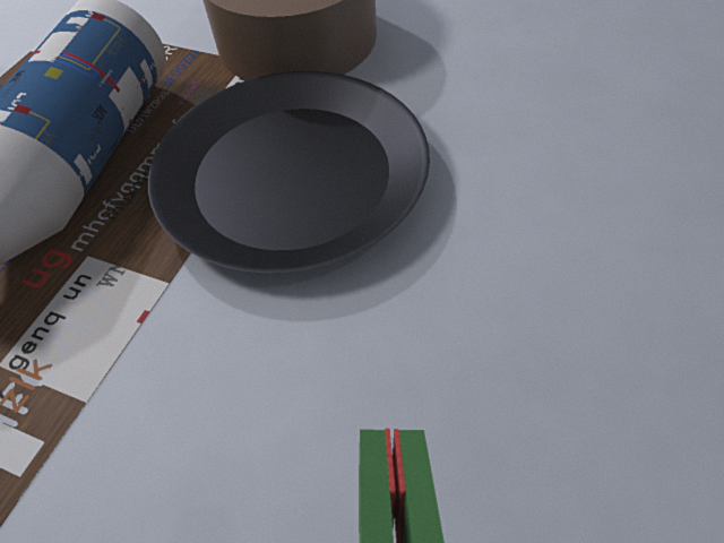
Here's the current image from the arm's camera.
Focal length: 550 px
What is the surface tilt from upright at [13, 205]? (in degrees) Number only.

27

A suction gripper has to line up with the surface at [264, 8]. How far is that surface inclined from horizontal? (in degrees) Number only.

0

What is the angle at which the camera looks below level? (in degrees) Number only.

55

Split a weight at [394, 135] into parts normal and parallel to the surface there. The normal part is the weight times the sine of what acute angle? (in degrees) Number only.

61

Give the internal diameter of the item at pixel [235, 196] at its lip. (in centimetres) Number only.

14.7

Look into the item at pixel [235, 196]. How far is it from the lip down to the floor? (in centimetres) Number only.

1.1

